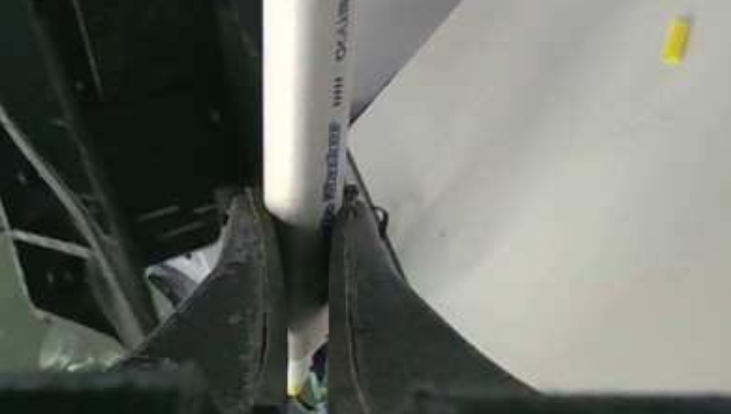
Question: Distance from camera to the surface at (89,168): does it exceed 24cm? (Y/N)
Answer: N

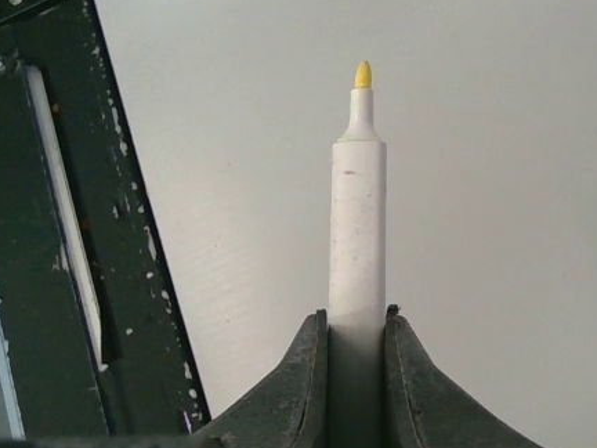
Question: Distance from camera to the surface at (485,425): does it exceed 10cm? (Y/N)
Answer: N

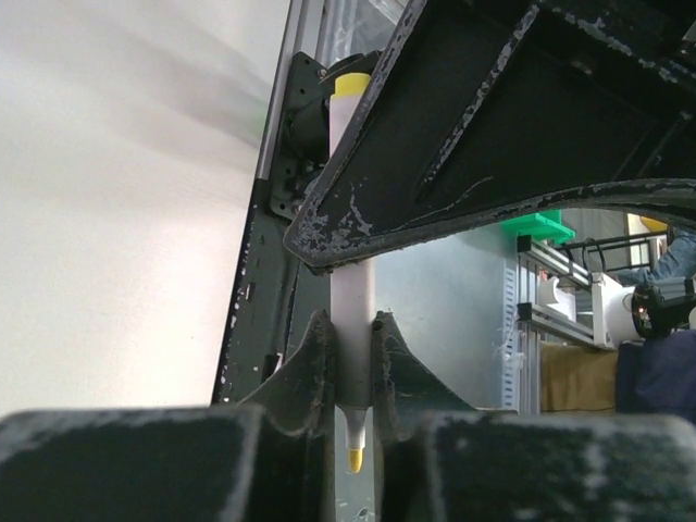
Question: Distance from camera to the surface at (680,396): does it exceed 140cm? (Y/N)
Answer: N

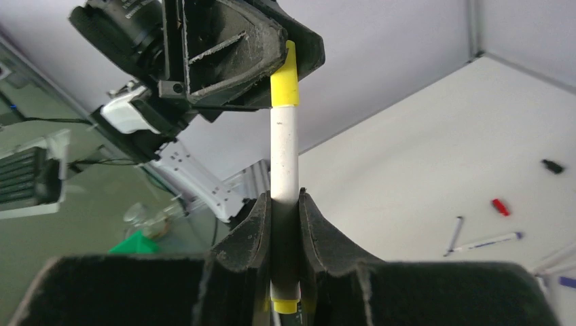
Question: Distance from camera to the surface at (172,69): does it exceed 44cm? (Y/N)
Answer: N

